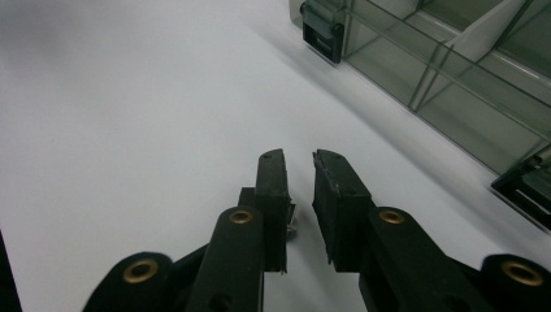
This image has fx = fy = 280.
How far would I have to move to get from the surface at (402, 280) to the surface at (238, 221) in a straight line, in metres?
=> About 0.04 m.
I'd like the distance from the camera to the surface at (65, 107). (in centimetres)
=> About 16 cm.
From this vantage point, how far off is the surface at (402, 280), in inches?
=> About 2 in.
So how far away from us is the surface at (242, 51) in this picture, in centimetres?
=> About 17 cm.
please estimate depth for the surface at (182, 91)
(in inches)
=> About 6 in.
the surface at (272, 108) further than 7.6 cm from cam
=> Yes.
